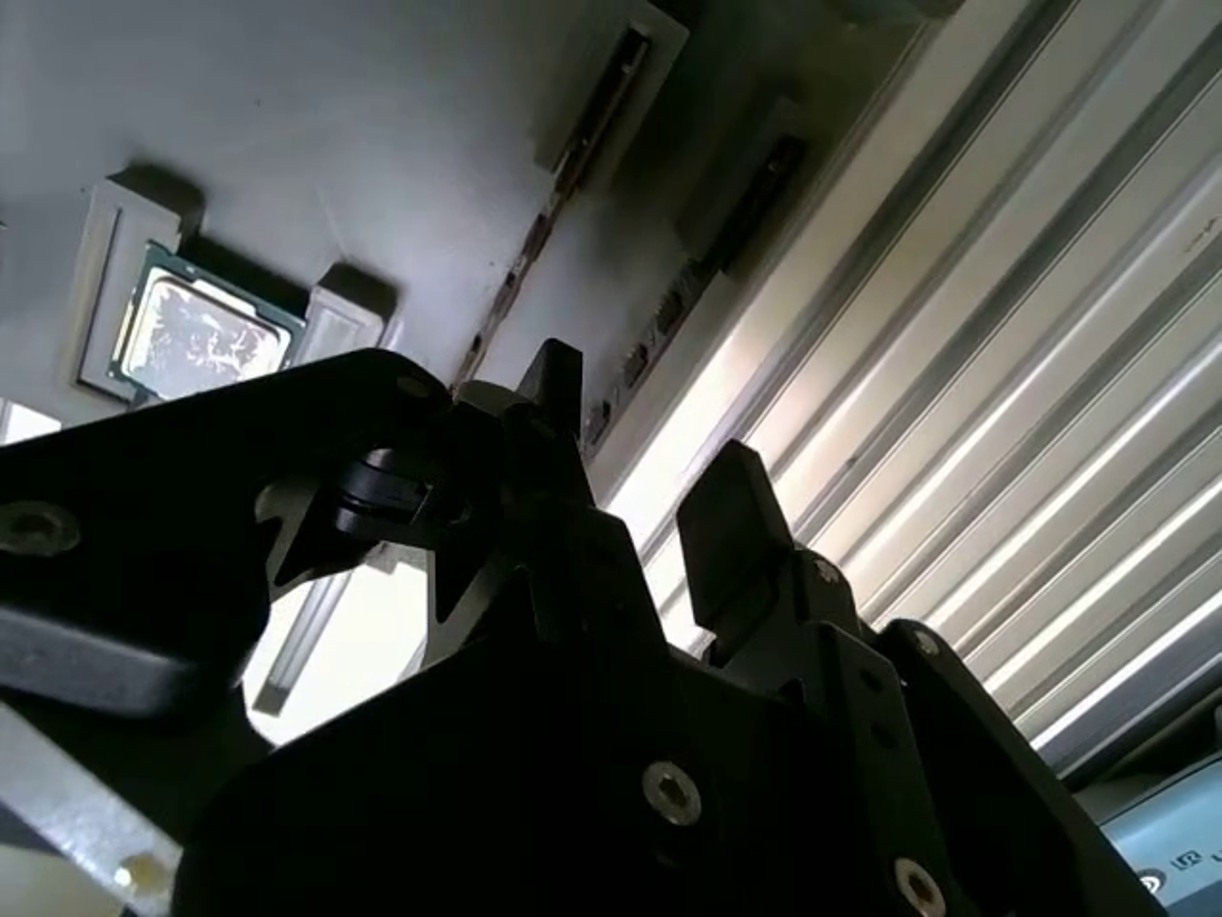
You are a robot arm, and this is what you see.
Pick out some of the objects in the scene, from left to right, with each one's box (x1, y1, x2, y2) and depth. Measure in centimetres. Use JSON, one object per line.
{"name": "ribbed aluminum panel", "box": [603, 0, 1222, 766], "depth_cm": 20.7}
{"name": "light blue device", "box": [1102, 755, 1222, 917], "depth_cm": 25.2}

